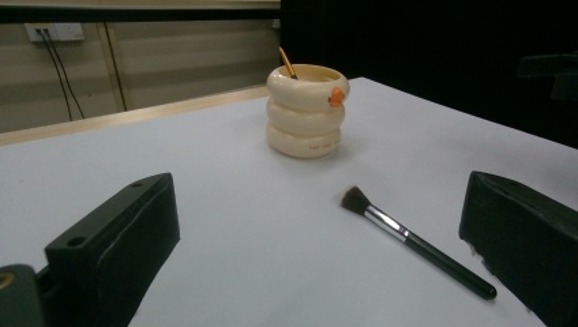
**Question:** Would you say the cream ringed holder at (307, 106) is wider than 20cm?
a) No b) Yes
**Answer:** a)

**Question:** Where along the depth axis is the black makeup brush at (412, 240), counting from the camera?
a) 41cm b) 26cm
**Answer:** b)

**Question:** Need depth of the cream ringed holder at (307, 106) from the camera.
a) 164cm b) 97cm c) 34cm d) 57cm
**Answer:** c)

**Question:** Now find how far the black makeup brush at (412, 240) is from the cream ringed holder at (307, 106).
a) 18cm b) 32cm
**Answer:** a)

